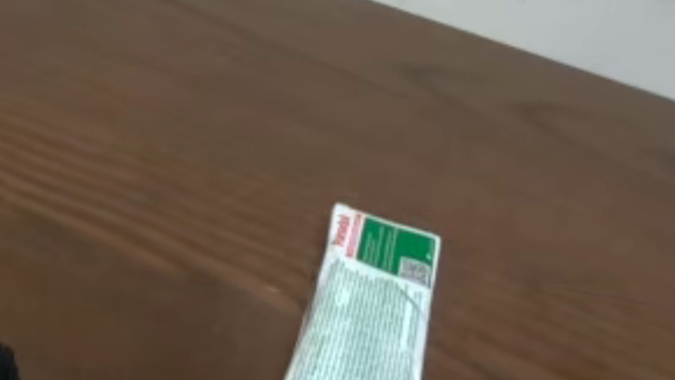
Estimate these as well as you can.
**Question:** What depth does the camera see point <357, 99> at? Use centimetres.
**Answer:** Around 48.2 centimetres.

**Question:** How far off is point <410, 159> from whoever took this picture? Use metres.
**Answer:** Maybe 0.444 metres.

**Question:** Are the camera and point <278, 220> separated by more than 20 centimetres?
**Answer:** Yes

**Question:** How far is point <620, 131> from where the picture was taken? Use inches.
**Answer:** Somewhere near 21.0 inches.

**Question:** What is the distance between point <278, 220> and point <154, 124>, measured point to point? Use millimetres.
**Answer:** The distance is about 94 millimetres.

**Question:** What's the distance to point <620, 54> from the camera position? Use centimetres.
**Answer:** I'd say 58.1 centimetres.

